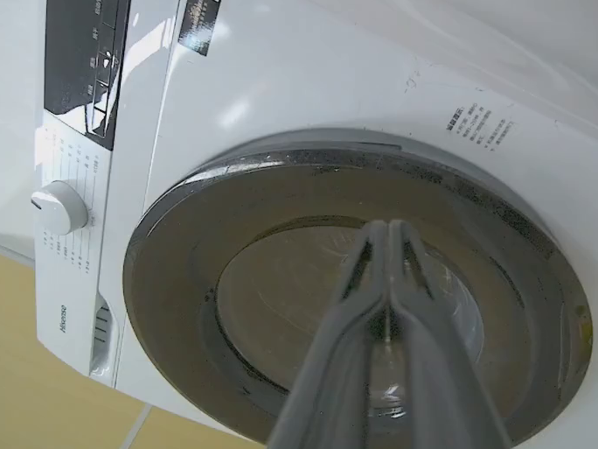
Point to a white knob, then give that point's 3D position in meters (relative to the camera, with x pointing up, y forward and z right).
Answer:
(59, 208), at (0.017, 0.484, -0.240)

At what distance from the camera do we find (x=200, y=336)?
52.1cm

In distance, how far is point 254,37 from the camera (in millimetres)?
333

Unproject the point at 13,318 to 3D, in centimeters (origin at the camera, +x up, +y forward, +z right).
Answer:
(-24.1, 125.7, -73.0)

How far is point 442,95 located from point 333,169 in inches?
4.03

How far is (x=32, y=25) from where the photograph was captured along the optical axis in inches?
38.78

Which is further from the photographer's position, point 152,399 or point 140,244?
point 152,399

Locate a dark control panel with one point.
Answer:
[86, 43]

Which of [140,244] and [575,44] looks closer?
[140,244]

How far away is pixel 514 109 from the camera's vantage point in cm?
30.6

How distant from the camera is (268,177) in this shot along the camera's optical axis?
35.3 centimetres

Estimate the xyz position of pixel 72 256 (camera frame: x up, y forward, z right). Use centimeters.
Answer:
(-3.6, 55.0, -25.7)

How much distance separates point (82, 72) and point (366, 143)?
0.863 ft

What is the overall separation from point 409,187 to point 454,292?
161 millimetres

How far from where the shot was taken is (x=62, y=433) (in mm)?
1098

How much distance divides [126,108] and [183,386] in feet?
1.106

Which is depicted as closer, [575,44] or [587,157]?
[587,157]

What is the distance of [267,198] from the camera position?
1.213 feet

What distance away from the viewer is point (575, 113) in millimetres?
316
